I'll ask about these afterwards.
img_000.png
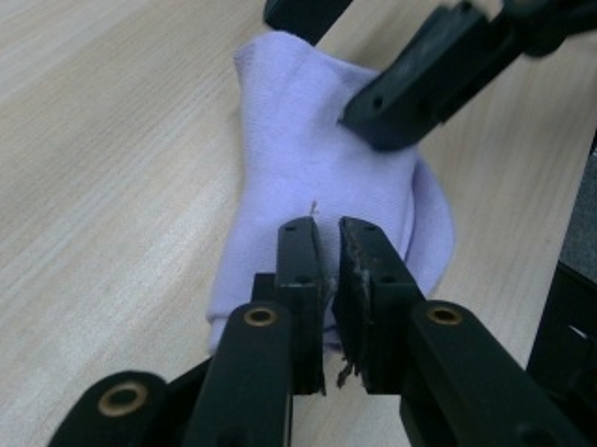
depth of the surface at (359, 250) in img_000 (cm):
8.5
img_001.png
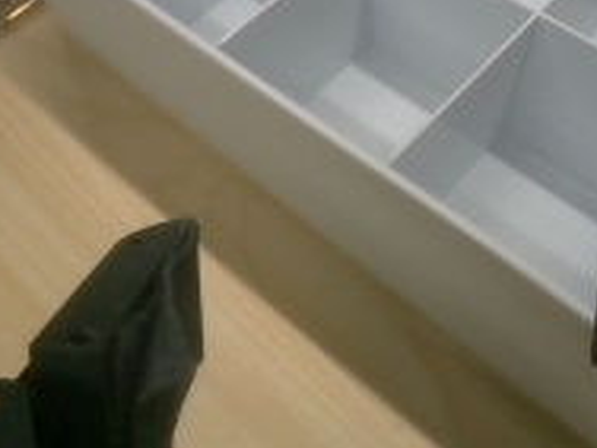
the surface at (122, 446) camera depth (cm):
7.2
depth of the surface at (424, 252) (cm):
16.0
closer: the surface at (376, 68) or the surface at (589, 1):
surface at (589, 1)
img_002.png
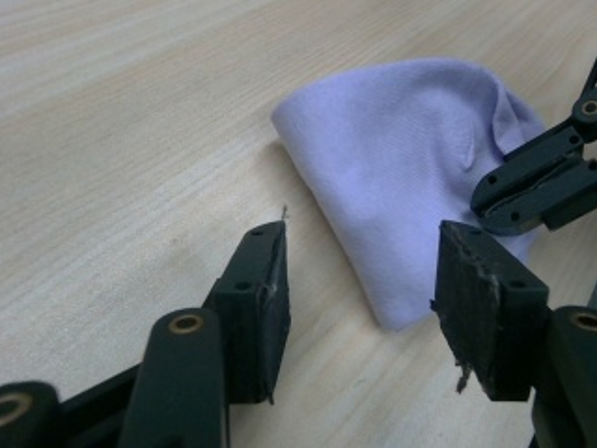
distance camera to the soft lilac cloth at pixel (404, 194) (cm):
13.5
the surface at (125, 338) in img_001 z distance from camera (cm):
7.4
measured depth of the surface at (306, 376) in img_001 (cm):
20.3
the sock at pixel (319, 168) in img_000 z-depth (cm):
12.7
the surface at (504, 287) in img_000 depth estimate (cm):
14.2
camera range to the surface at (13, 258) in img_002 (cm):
11.3
